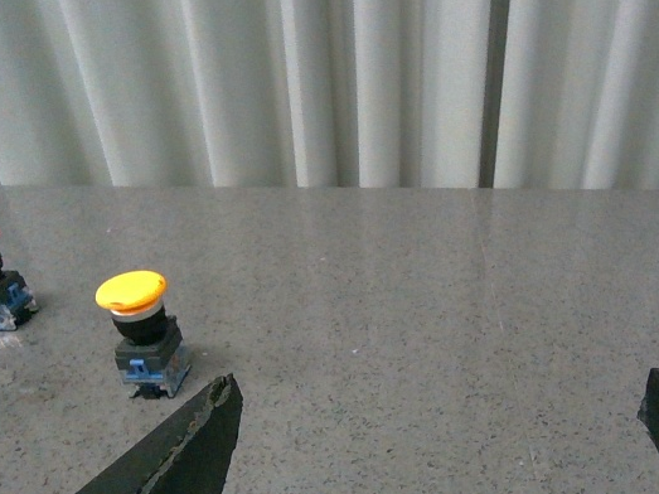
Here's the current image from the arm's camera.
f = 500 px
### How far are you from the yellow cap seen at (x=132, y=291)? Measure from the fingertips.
24.8 centimeters.

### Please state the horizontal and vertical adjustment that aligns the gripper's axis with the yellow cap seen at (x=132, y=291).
15.8 centimeters to the left, 8.5 centimeters down.

